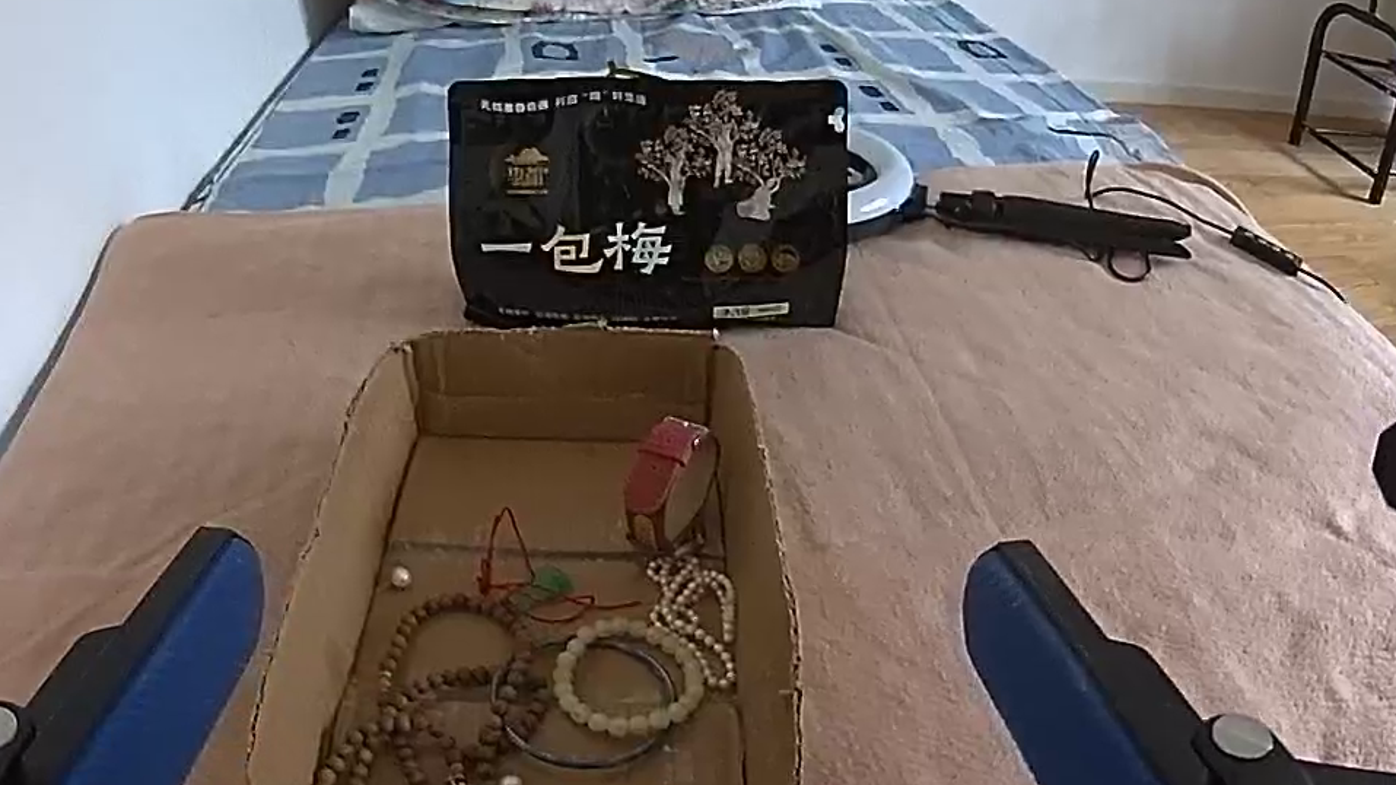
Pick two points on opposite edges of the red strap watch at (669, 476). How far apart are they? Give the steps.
True span: about 5.8 cm
Opposite edges: (652, 551), (684, 419)
Span in pixels = sqrt((684 - 652)^2 + (551 - 419)^2) = 136 px
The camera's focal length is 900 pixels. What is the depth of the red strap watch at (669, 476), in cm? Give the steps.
Distance = focal length * true span / span in pixels = 900 * 5.8 / 136 = 38.4 cm
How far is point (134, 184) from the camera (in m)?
0.681
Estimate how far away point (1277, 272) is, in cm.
59.1
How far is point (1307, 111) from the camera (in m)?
1.657
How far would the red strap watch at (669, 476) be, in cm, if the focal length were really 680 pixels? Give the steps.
Distance = focal length * true span / span in pixels = 680 * 5.8 / 136 = 29.0 cm
